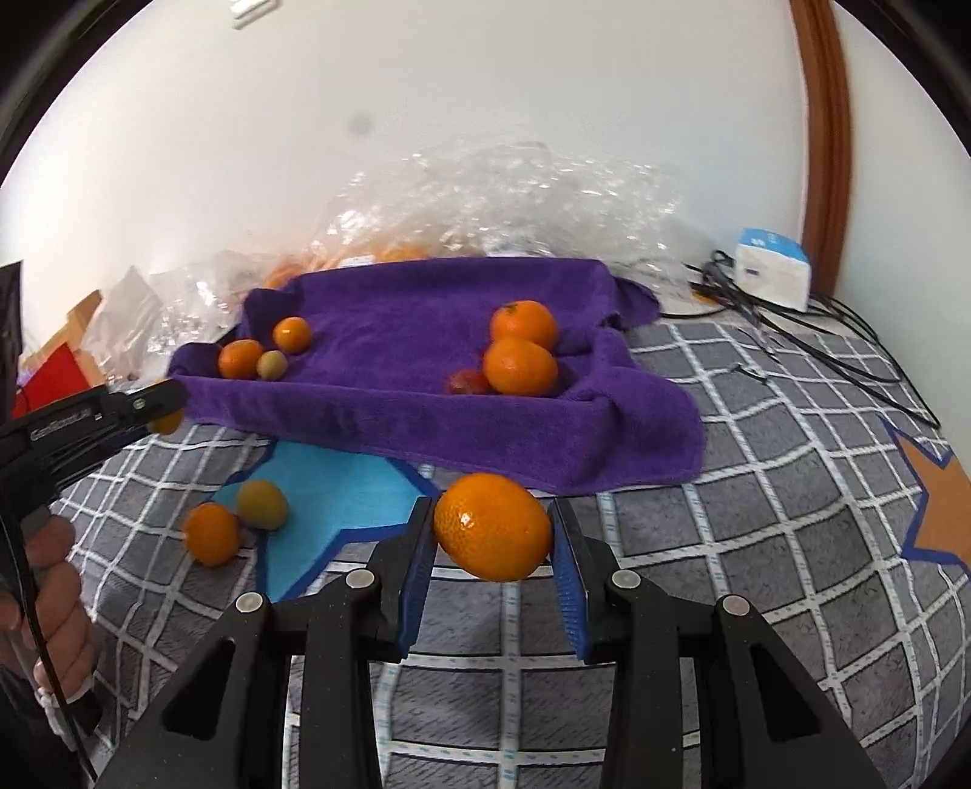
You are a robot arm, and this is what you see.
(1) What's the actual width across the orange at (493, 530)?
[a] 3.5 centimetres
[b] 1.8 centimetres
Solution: [a]
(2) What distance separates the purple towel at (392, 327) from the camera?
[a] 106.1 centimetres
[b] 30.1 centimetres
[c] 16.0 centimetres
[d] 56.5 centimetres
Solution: [b]
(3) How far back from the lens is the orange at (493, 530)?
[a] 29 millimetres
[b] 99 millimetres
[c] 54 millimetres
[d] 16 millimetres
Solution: [b]
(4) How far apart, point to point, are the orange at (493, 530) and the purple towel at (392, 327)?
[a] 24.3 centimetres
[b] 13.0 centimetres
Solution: [a]
